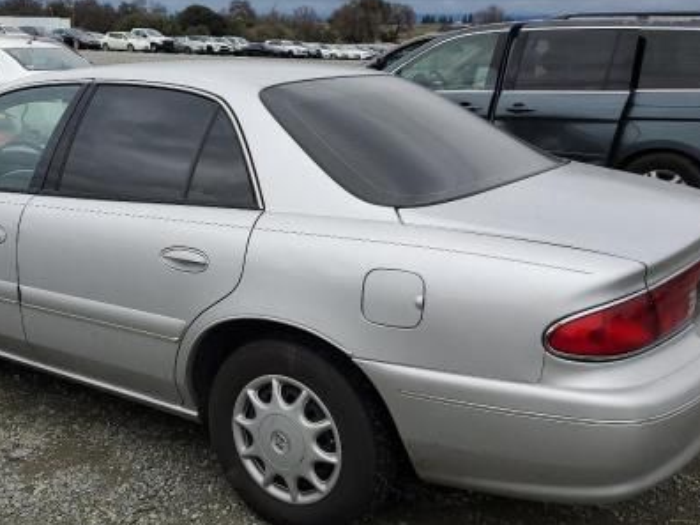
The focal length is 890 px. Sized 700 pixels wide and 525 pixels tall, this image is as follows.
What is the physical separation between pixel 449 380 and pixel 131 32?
6113 cm

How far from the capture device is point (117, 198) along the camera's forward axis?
3.30 meters

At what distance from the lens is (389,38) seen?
6965cm

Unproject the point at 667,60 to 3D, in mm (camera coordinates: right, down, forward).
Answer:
(2468, -1572, 7221)

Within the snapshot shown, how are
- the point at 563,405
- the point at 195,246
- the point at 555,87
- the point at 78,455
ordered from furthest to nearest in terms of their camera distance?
the point at 555,87
the point at 78,455
the point at 195,246
the point at 563,405

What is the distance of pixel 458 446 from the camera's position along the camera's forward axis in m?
2.63

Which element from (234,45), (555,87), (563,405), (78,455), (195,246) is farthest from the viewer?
(234,45)

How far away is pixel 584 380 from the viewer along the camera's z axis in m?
2.49

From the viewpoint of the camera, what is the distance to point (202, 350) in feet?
10.1

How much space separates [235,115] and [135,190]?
0.49 metres

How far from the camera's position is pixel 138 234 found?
3.15m

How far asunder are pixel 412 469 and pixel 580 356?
730 mm

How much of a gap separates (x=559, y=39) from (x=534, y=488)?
18.5 ft

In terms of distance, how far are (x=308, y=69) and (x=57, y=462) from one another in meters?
1.90

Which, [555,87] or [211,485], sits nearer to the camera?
[211,485]

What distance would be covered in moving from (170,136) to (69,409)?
1449mm

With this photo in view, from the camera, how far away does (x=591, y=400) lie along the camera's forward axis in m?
2.46

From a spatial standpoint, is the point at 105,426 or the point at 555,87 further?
the point at 555,87

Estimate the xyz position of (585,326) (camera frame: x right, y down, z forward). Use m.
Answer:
(0.64, 0.17, 2.46)

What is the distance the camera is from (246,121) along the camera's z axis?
310 cm

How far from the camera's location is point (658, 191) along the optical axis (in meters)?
3.41

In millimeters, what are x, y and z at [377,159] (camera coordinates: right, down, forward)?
(92, -352, 3075)

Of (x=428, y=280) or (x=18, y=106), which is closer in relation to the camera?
(x=428, y=280)
